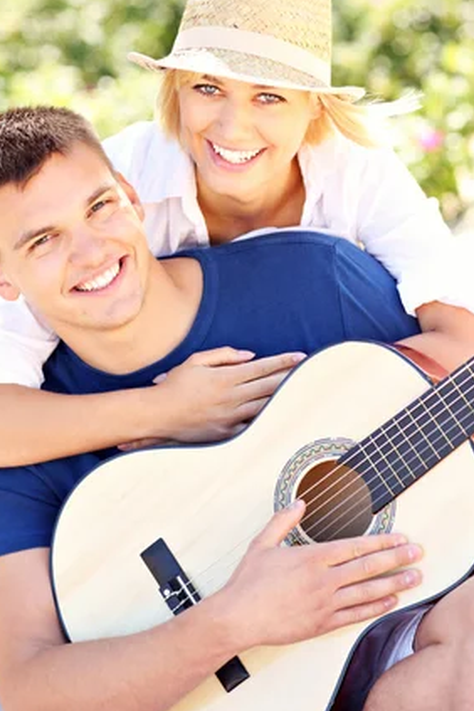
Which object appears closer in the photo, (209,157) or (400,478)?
(400,478)

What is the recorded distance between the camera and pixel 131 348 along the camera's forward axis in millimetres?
2621

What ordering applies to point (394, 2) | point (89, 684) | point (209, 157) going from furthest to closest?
point (394, 2), point (209, 157), point (89, 684)

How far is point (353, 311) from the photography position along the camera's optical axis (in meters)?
2.59

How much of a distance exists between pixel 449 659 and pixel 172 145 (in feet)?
4.47

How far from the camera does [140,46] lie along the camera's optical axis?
31.9 ft

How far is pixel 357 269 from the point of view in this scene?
263 cm

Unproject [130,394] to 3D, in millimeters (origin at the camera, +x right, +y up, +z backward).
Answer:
(-215, -78, -2506)

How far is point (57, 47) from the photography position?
9.99m

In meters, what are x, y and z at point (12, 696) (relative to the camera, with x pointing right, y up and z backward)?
(-0.42, -0.64, -2.36)

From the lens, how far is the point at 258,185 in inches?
106

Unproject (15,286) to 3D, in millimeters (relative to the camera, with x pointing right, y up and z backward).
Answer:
(-461, 144, -2593)

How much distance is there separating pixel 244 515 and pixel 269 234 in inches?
25.8

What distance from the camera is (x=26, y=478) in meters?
2.57

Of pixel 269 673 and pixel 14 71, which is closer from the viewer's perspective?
pixel 269 673

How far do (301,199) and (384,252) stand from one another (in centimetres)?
25

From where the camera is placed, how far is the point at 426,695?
2239 mm

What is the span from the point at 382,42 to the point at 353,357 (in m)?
6.90

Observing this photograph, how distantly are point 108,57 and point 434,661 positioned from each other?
27.2 ft

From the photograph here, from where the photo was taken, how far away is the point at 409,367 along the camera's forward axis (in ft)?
7.70

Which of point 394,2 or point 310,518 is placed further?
point 394,2

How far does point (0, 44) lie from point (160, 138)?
753cm

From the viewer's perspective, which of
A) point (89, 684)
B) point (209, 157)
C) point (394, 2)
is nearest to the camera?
point (89, 684)
